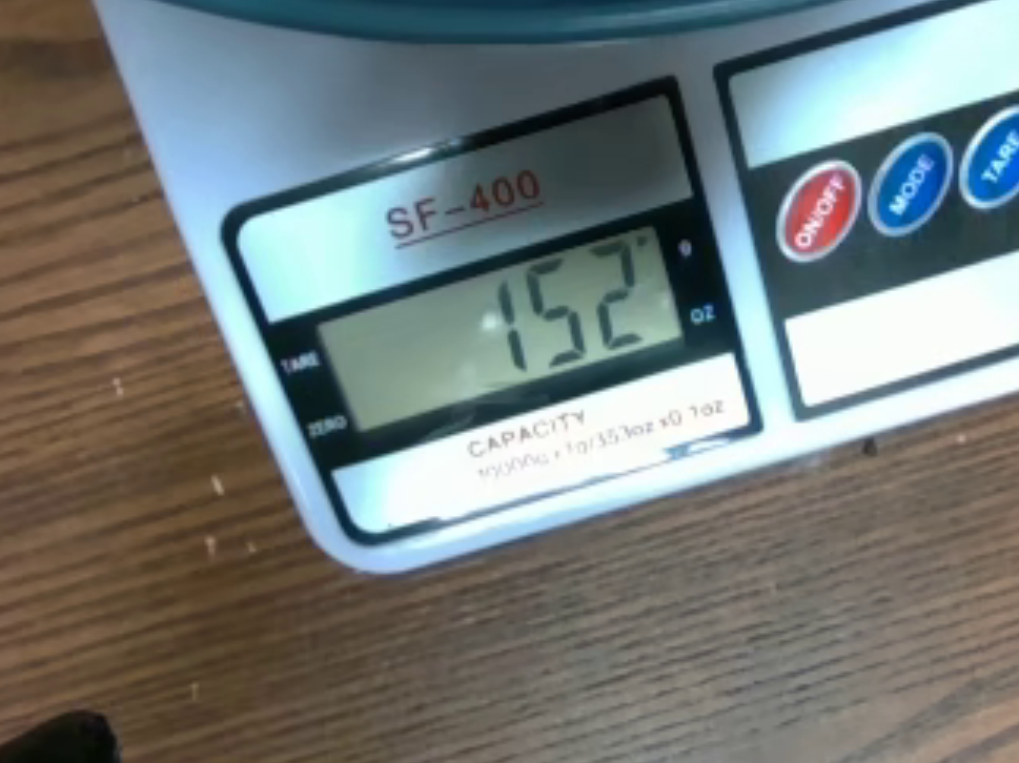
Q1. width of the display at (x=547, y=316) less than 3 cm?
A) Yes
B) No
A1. A)

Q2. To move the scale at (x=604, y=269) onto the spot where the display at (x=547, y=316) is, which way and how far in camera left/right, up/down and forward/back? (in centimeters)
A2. Left by 0.9 cm, then down by 0.7 cm, then forward by 0.1 cm.

